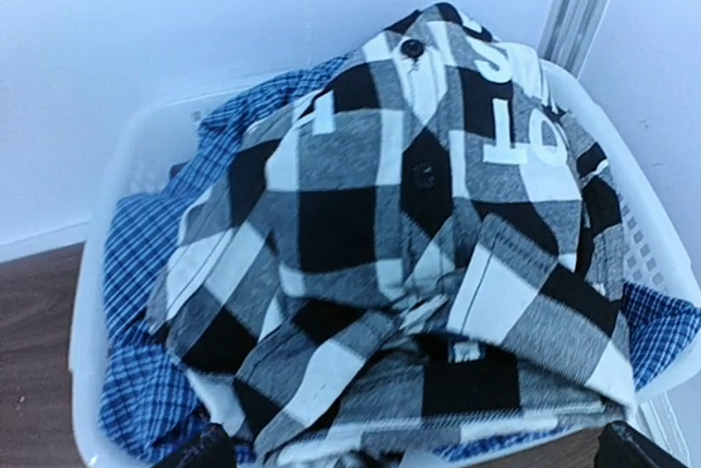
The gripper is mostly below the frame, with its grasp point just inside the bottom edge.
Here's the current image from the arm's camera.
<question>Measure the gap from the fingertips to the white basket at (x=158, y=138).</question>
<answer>about 28.0cm</answer>
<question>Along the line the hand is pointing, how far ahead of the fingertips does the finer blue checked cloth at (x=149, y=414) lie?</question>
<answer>about 4.4cm</answer>
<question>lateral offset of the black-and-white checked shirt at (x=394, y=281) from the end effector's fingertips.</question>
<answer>0.9cm left</answer>
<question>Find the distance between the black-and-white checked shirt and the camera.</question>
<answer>about 19.9cm</answer>
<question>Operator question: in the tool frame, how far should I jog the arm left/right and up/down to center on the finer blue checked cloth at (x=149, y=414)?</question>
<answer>11.7cm left, 5.0cm down</answer>
